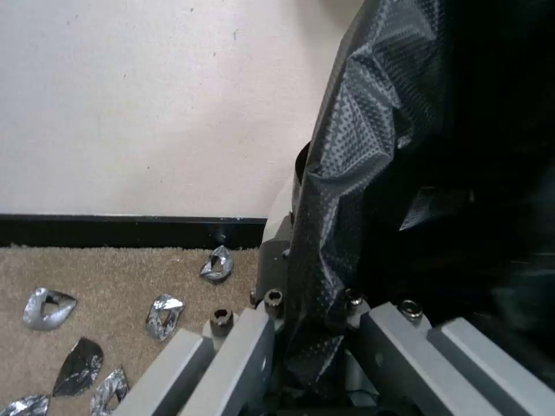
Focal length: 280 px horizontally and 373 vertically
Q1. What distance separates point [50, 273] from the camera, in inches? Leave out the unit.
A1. 18

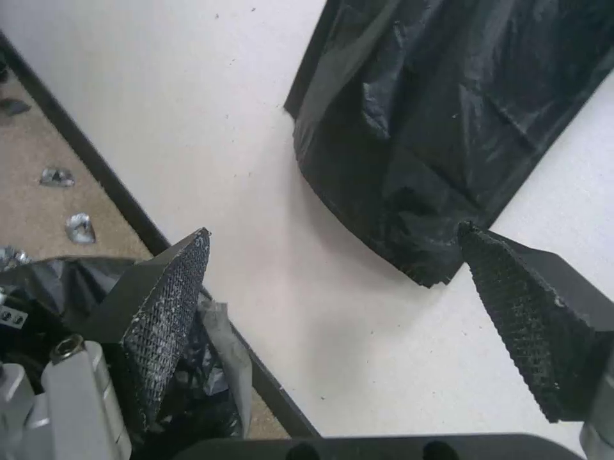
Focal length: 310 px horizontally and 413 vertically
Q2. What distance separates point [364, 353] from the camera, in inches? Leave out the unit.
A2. 20

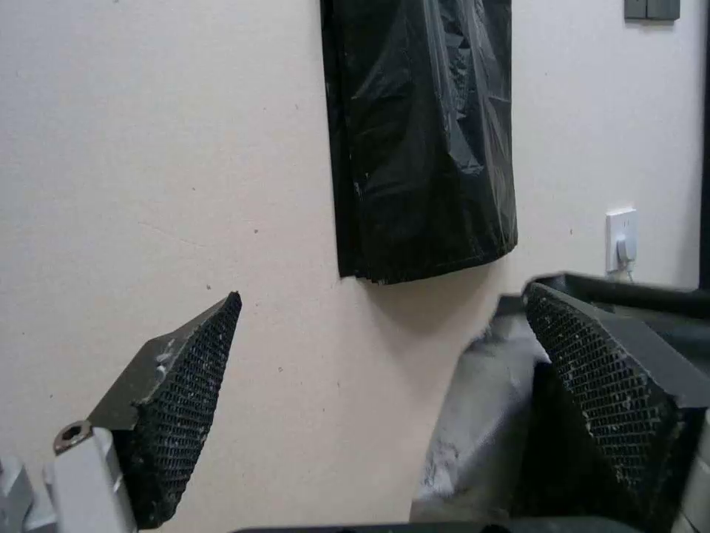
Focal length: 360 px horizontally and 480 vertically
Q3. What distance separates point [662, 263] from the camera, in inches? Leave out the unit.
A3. 31

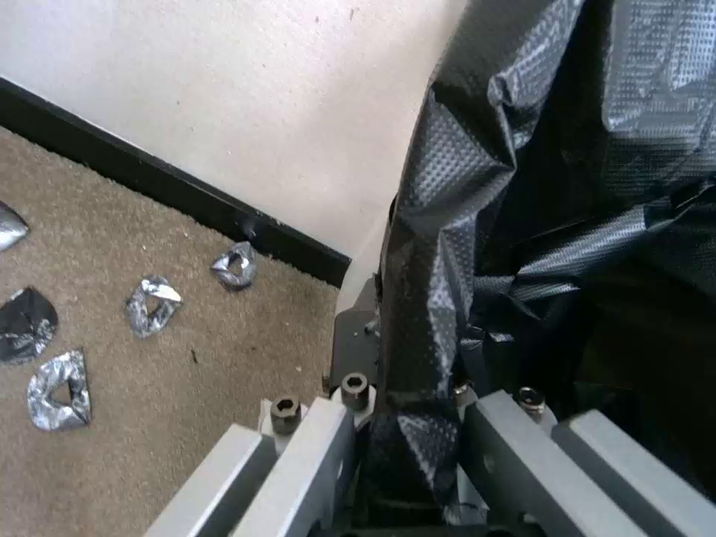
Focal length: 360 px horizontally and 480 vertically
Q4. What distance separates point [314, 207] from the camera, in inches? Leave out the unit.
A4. 19

